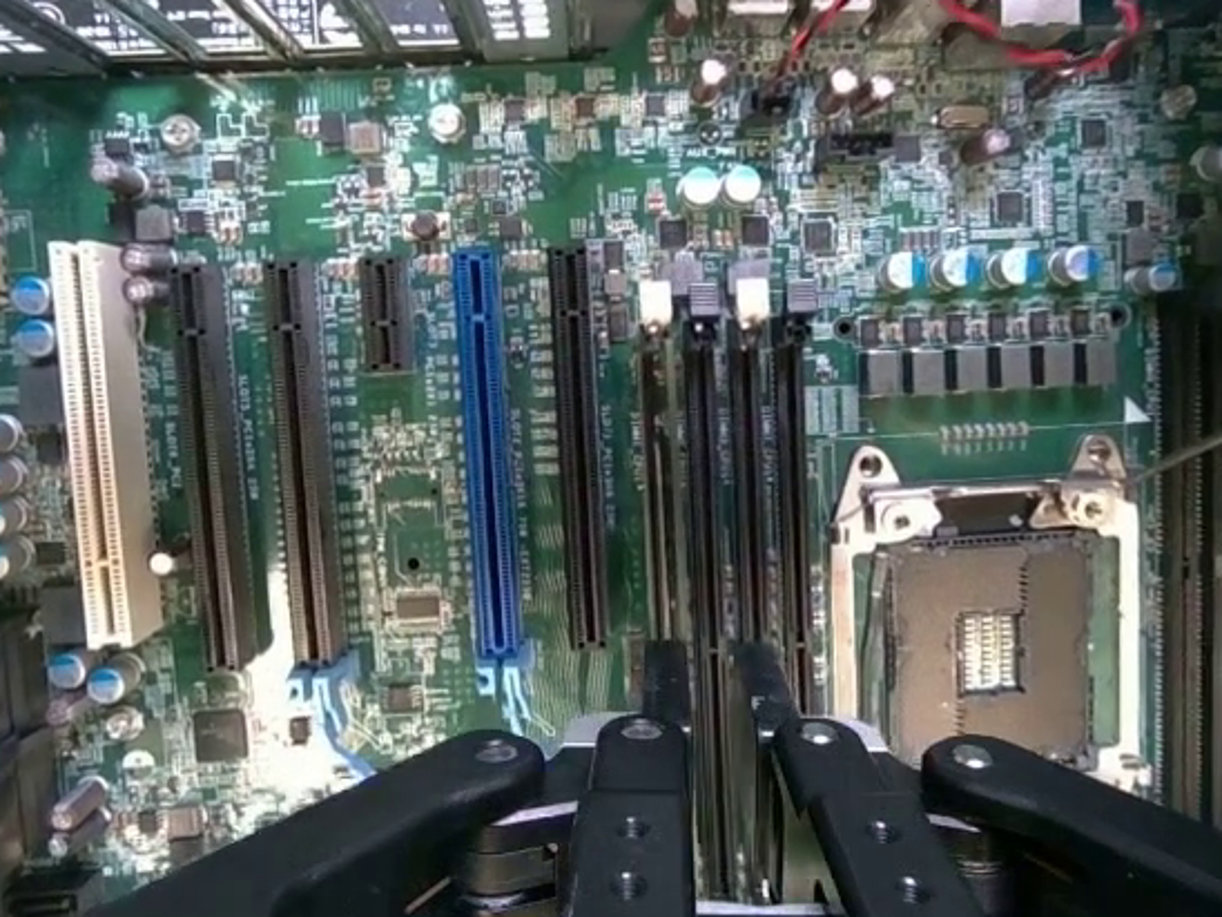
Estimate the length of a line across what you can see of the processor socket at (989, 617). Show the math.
Actual size ≈ 7.9 cm
Endpoints: (828, 624), (1143, 611)
Apparent size = √((1143 - 828)² + (624 - 611)²) = 315 px
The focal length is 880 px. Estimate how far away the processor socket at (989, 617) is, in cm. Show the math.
Distance = focal length × actual size / apparent size = 880 × 7.9 / 315 = 22.1 cm
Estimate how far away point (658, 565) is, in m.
0.205
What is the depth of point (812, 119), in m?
0.201
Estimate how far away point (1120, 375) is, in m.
0.210
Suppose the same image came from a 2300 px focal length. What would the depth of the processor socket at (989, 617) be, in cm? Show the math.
Distance = focal length × actual size / apparent size = 2300 × 7.9 / 315 = 57.7 cm
